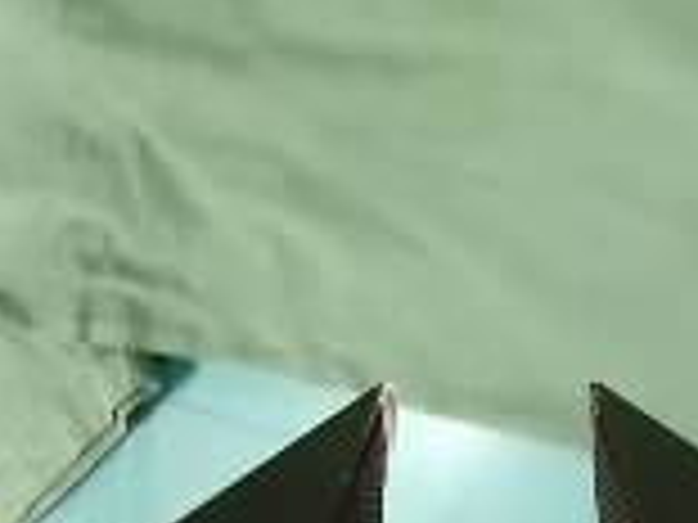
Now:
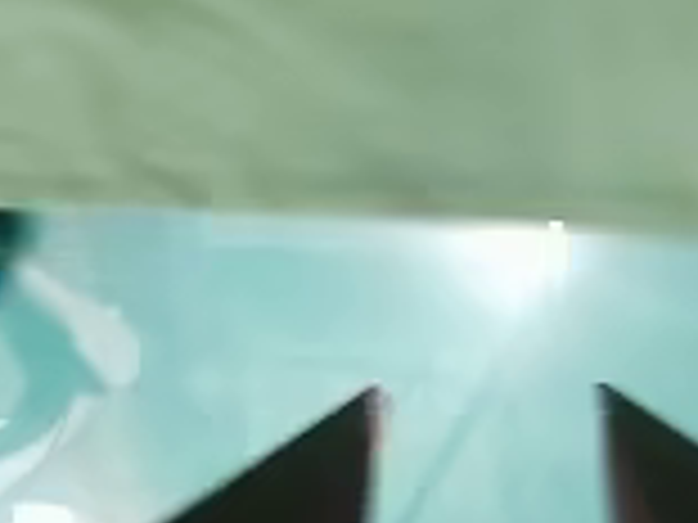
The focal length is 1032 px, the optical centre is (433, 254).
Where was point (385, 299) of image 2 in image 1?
[531, 507]
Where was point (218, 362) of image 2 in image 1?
hidden
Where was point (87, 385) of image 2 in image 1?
hidden
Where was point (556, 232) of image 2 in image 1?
out of view
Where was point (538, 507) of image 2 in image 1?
out of view
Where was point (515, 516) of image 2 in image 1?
out of view
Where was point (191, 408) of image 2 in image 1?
out of view
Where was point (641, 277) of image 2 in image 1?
out of view
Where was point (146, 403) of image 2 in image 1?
out of view
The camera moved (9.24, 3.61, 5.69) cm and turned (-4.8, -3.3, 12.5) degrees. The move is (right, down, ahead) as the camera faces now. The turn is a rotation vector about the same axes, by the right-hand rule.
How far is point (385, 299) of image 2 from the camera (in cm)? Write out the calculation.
Same point in image 1: (531, 507)
Lens distortion: small
With the camera's turn undone = (531, 507) rotated by (4.8, 3.3, -12.5) degrees = (632, 386)
Disparity in x = 632 − 385 = 247 px
Pixels from centre = 632 − 433 = 199 px
Depth = (focal length × move right − pixels from centre × move ahead) ÷ disparity = (1032 × 9.24 − 199 × 5.69) ÷ 247 = (9535.68 − 1132.31) ÷ 247 = 8403.37 ÷ 247 = 34.0 cm
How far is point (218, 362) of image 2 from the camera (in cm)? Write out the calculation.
Same point in image 1: hidden, so can't triangulate
Estimated depth ≈ 37.9 cm
